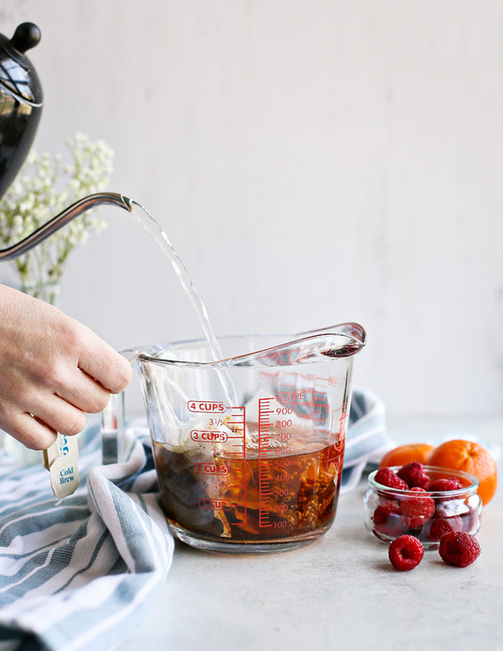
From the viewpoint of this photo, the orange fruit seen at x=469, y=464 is 0.773m away.
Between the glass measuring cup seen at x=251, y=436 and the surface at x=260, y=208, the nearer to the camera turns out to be the glass measuring cup seen at x=251, y=436.
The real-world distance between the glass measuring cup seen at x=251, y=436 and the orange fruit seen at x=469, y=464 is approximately 0.192m.
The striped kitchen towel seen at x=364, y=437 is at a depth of 0.853m.
